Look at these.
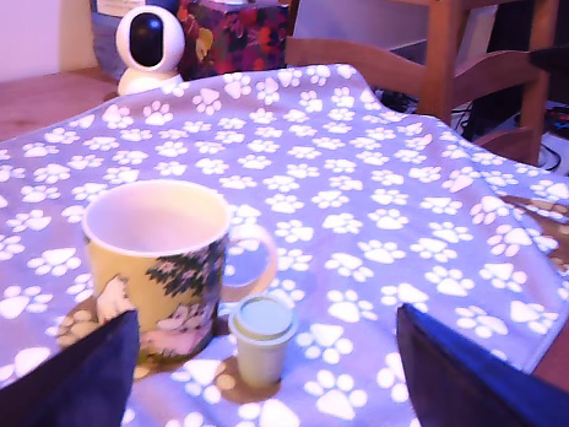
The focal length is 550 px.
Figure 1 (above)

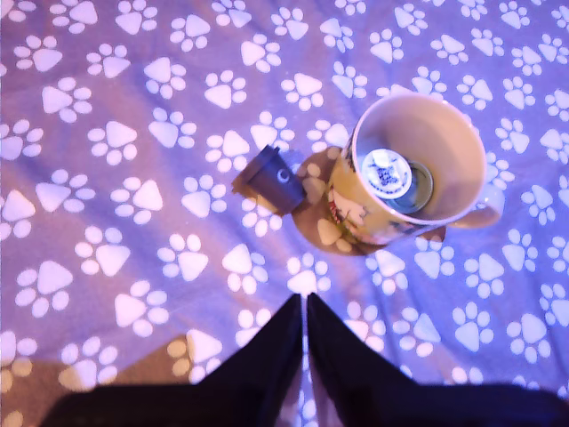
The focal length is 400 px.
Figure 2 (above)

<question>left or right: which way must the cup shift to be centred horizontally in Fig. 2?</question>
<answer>Left</answer>
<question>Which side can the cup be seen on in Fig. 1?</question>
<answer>Left</answer>
